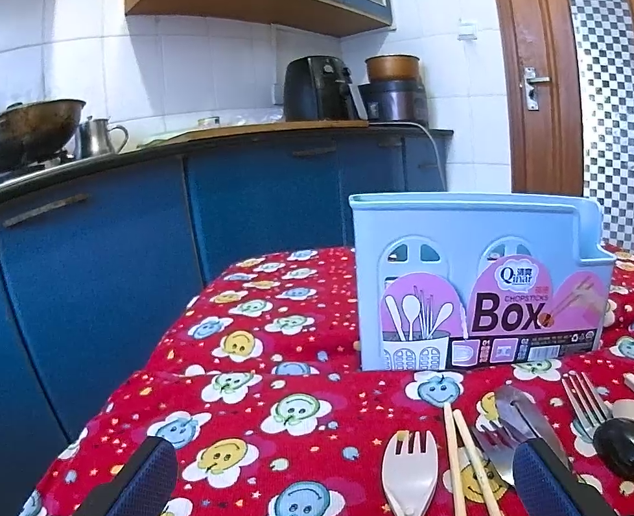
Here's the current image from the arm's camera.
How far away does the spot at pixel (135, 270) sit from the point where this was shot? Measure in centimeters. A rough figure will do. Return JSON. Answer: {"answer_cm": 68}
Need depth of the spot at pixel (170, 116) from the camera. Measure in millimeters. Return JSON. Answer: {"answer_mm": 1217}
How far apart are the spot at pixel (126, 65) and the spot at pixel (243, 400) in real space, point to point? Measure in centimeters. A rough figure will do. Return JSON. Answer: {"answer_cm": 123}
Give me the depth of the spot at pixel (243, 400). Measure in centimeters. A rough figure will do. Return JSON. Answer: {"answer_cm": 24}
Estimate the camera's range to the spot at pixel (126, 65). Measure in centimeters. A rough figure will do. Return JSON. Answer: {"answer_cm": 107}
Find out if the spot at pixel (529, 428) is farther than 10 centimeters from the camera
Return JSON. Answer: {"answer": true}
